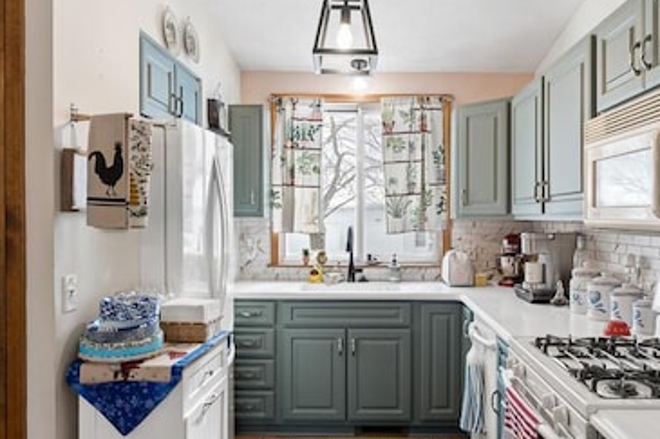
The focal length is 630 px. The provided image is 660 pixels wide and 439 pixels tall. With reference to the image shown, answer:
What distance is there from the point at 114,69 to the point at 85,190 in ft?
1.90

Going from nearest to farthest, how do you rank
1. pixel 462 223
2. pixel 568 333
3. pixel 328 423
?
pixel 568 333 → pixel 328 423 → pixel 462 223

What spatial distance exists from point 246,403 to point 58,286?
2088mm

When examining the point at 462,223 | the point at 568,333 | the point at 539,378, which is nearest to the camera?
the point at 539,378

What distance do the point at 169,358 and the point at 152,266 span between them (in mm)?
550

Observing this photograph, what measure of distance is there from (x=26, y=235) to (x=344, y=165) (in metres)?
2.91

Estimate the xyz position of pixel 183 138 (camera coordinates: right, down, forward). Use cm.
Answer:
(-56, -31, 249)

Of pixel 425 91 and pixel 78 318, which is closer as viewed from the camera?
pixel 78 318

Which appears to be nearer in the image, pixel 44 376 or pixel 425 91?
pixel 44 376

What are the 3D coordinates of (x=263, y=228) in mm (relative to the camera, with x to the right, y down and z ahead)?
(-479, 71, 4641)

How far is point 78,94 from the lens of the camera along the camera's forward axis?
219 centimetres

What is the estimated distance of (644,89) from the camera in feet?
6.63

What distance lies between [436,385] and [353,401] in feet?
1.71

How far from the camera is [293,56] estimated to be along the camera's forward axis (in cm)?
442

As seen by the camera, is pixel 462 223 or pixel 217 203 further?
pixel 462 223

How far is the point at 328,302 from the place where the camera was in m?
3.86

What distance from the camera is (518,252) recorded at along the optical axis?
4258mm

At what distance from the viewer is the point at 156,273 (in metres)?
2.53

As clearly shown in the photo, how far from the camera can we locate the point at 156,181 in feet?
8.11

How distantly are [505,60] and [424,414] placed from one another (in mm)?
2452

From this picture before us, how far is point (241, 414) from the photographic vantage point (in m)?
3.87

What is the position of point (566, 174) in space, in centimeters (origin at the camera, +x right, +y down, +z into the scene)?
(110, -21, 288)

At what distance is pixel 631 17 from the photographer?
2.10 m
